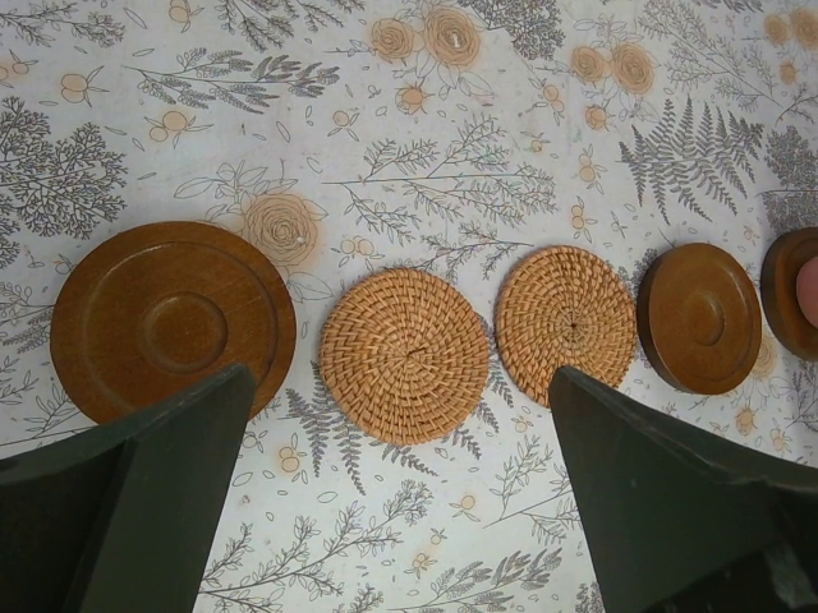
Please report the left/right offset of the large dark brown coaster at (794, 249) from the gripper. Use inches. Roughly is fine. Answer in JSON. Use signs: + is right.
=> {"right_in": 12}
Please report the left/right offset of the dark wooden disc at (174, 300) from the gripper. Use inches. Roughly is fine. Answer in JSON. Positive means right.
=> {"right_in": -4}
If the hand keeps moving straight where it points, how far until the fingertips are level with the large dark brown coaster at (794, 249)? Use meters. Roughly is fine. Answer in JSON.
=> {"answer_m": 0.21}
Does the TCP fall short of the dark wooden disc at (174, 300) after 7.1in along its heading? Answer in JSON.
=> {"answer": false}
